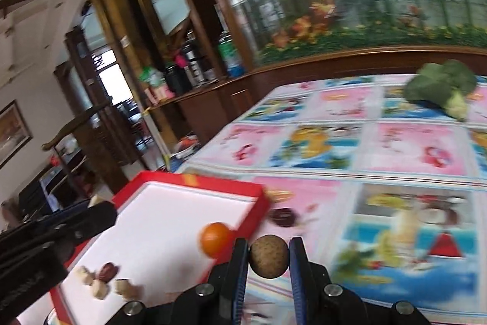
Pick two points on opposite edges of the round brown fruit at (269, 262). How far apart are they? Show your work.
Physical span ~ 2.3 cm
Endpoints: (269, 234), (269, 278)
Apparent span = 278 - 234 = 44 px
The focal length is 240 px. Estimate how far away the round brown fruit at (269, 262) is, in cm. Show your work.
Depth = focal length * physical span / apparent span = 240 * 2.3 / 44 = 12.5 cm
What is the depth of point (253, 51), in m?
1.325
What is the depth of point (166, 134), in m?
2.044
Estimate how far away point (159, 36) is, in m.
1.700
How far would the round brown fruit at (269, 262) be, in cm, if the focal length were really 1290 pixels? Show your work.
Depth = focal length * physical span / apparent span = 1290 * 2.3 / 44 = 67.4 cm
